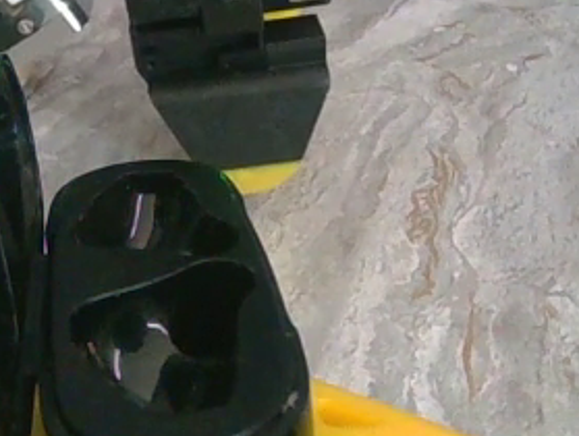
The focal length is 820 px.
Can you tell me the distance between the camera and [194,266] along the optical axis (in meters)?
0.075

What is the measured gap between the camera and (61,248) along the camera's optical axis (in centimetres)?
7.7

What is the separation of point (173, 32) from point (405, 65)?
6.43 inches

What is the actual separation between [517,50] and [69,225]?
0.352 meters

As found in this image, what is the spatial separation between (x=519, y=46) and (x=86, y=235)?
1.161 feet

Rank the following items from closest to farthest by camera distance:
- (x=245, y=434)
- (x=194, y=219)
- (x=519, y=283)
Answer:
(x=245, y=434) < (x=194, y=219) < (x=519, y=283)

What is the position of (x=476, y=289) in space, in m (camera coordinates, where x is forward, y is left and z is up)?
(0.308, -0.065, -0.025)

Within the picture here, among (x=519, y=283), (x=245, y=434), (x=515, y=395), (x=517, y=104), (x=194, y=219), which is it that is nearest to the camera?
(x=245, y=434)

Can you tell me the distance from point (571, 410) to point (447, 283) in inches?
2.25

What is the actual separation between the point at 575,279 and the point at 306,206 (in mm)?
101

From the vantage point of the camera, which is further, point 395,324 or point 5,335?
point 395,324

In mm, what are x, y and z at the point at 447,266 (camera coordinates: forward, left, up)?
(315, -57, -17)

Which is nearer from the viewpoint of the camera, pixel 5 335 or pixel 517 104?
pixel 5 335

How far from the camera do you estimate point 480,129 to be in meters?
0.362

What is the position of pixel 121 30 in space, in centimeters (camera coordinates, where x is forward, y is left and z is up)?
(41.0, 8.7, 9.7)

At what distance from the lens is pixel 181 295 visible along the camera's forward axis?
0.246 ft

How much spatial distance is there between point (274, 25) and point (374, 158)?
0.097m

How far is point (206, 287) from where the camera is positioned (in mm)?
76

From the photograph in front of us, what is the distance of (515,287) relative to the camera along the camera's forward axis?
309 millimetres

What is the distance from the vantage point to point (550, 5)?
42.2 cm

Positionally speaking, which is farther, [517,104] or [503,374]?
[517,104]

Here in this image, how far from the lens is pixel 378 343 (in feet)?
0.961

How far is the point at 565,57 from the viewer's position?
0.394m
